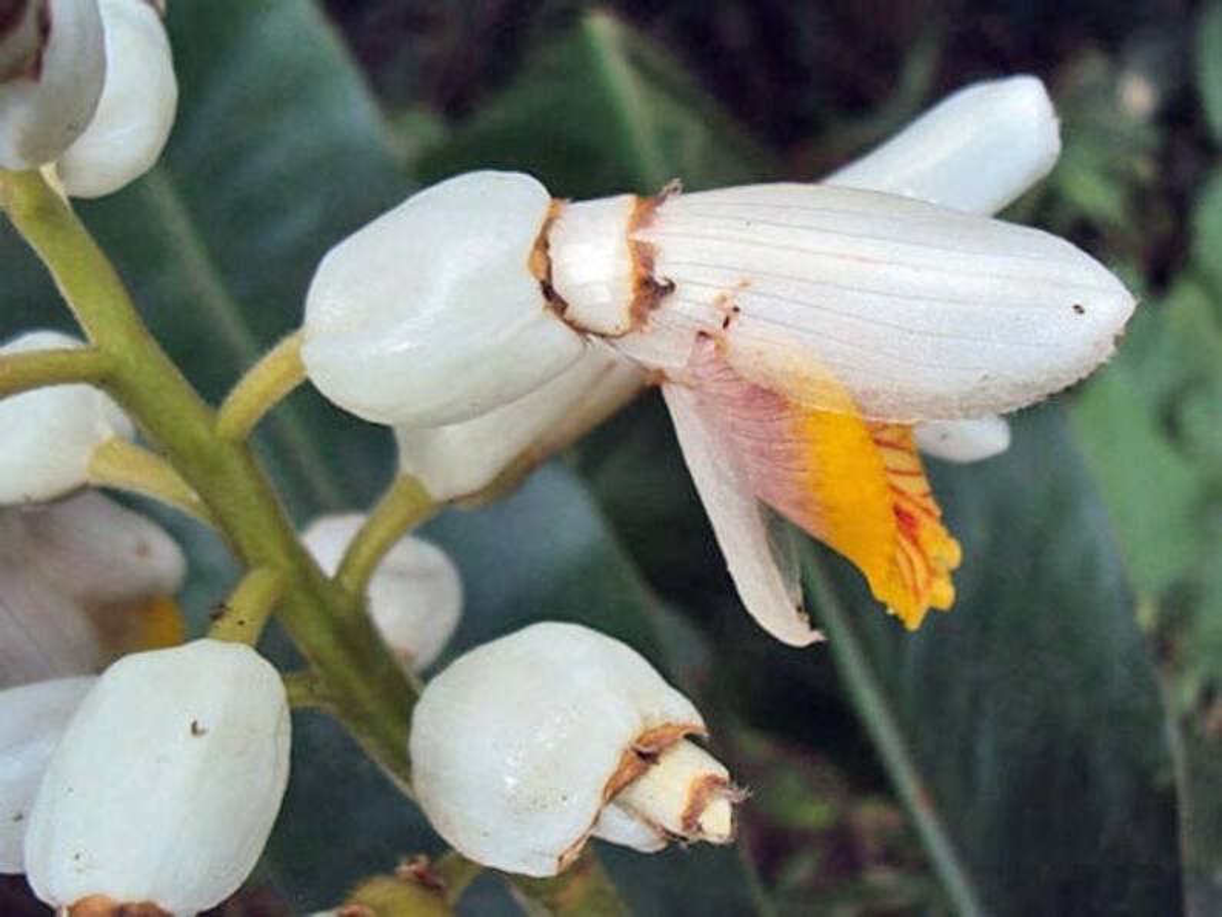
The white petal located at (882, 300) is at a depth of 0.23 m.
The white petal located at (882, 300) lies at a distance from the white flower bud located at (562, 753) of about 0.04 m.
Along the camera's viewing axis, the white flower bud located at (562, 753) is 0.23 m out.
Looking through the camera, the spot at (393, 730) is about 0.25 m away.
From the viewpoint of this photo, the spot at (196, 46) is 0.33 m away.
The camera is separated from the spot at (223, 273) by 0.34 m.
